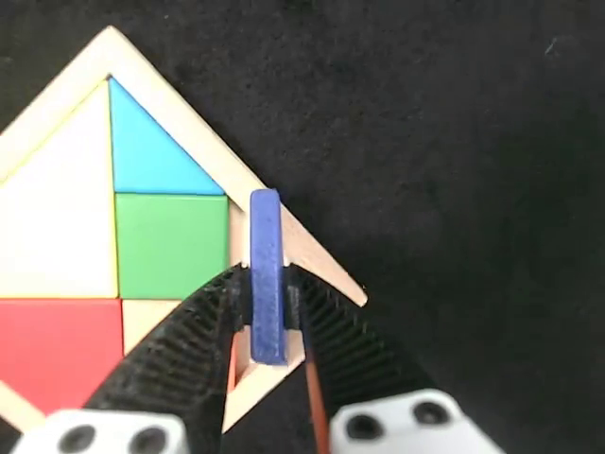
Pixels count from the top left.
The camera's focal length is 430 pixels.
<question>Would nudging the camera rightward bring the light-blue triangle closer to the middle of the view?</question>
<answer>no</answer>
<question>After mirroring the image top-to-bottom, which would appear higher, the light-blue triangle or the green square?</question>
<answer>the green square</answer>
